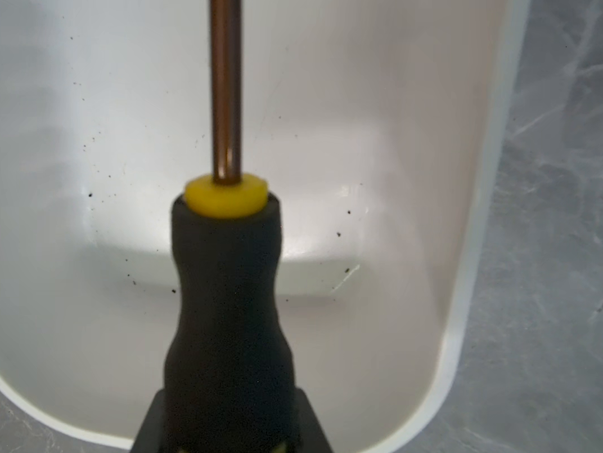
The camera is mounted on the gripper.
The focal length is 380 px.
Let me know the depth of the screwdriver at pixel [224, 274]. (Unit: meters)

About 0.066 meters

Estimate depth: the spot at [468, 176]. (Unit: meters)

About 0.100 meters

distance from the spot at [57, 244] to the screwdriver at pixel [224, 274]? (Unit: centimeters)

About 13.3 centimeters

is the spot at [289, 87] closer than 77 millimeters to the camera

Nope

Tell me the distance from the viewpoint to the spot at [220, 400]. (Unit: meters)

About 0.068 meters

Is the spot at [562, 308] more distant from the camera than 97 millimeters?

Yep

